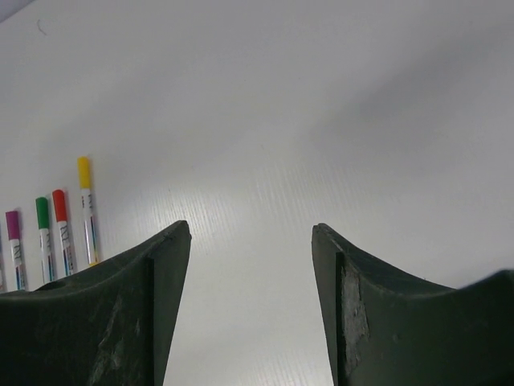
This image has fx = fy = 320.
How big is the sideways gap from the hand to the yellow-capped pen seen at (83,162), and which way? 226 mm to the left.
Project the fingertip-to-yellow-capped pen seen at (83,162) vector onto the approach axis: how long is it? 197 mm.
Please say whether the green pen seen at (42,203) lies to the right of the robot's hand. No.
How far ahead of the fingertips is the green pen seen at (42,203), measured along the gripper's pointing direction? 161 mm.
